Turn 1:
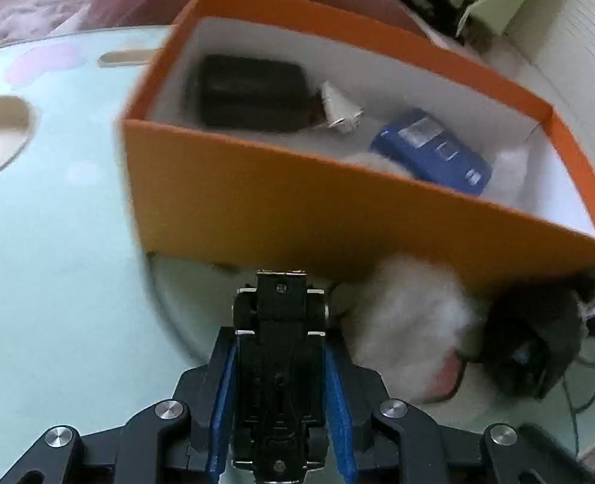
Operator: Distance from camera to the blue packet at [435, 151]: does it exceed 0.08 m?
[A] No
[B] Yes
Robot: B
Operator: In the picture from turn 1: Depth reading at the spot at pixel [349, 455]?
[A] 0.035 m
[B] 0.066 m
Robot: B
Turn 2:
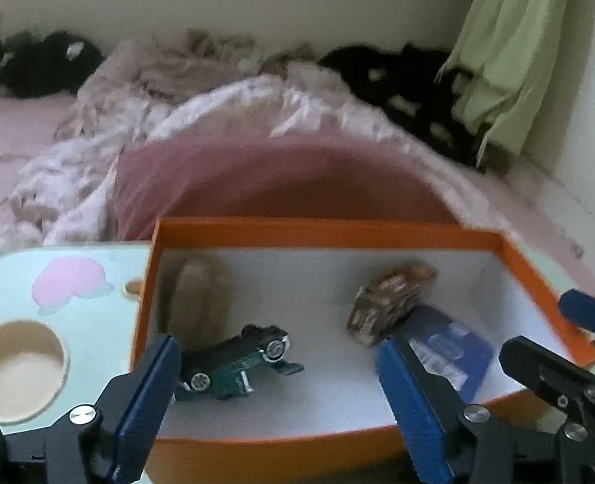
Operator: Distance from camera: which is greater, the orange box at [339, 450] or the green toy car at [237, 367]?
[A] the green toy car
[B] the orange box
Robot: A
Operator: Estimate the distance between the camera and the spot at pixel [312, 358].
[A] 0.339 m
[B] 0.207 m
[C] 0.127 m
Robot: B
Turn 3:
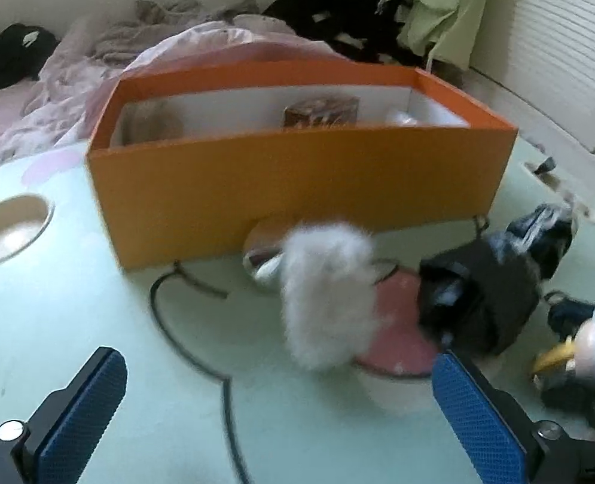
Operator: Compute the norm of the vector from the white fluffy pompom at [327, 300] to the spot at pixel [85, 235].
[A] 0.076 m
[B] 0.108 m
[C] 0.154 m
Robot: C
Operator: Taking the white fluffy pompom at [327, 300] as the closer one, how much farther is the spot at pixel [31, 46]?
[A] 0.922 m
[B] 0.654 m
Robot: B
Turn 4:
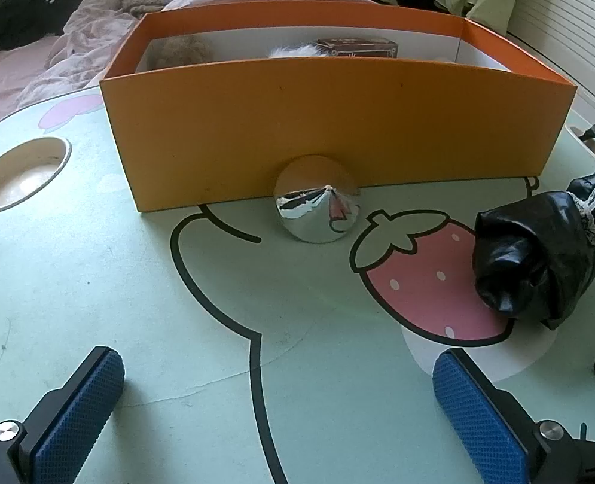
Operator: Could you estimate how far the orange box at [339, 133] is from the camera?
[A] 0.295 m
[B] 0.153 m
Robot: B
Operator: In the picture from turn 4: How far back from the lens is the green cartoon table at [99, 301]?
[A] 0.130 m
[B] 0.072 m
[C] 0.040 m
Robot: A
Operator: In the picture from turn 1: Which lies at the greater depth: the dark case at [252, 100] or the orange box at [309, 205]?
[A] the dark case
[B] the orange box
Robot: A
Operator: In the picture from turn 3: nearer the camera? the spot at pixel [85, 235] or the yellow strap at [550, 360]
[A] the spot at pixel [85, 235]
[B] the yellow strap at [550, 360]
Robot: B
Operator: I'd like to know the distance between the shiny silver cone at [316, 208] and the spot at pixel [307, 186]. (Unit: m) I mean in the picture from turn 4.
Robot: 0.010 m
